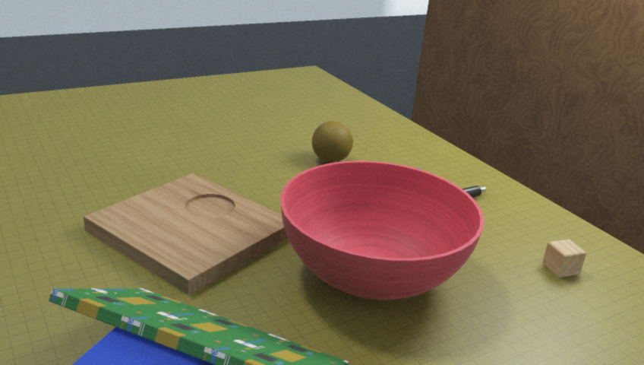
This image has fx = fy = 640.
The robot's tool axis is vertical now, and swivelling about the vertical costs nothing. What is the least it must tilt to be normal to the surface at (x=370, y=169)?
83°.
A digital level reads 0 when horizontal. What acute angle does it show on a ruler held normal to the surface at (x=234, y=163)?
90°.
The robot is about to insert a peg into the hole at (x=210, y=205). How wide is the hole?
48 mm.
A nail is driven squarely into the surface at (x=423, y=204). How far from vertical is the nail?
65°.
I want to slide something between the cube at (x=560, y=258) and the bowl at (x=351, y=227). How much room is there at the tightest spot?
88 mm.
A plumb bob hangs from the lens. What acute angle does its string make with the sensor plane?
27°.
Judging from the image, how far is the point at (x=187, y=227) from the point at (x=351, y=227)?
152 mm.
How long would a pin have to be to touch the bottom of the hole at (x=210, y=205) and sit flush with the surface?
4 mm.
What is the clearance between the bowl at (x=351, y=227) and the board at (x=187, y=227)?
23 mm.
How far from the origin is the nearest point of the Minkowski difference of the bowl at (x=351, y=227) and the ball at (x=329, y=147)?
128 mm.
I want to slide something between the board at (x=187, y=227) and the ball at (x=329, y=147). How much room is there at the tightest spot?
137 mm.
